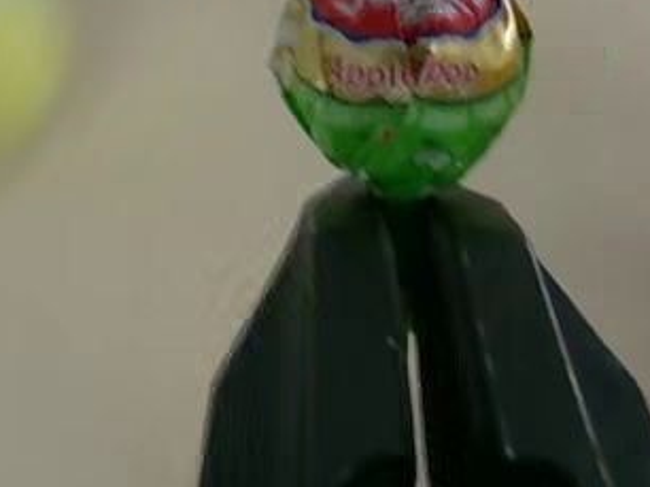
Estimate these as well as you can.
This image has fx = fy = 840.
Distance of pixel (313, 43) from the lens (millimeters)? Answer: Looks like 84 millimeters.
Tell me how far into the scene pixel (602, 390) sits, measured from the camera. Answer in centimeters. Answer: 6.5 centimeters, roughly.
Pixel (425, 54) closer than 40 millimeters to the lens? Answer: No.
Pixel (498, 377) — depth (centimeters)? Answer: About 6.5 centimeters from the camera.
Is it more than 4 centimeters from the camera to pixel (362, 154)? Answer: Yes.
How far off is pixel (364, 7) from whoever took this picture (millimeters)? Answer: 83 millimeters or so.
